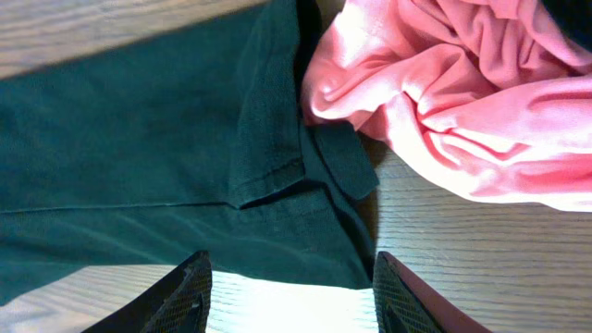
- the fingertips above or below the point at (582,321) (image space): above
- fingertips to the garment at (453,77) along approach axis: 6 cm
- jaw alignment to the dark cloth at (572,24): right 10 cm / up 7 cm
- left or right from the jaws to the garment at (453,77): right
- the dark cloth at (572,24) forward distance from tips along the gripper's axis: 4 cm
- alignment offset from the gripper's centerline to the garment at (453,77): right 7 cm / up 5 cm
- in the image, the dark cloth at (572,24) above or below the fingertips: above
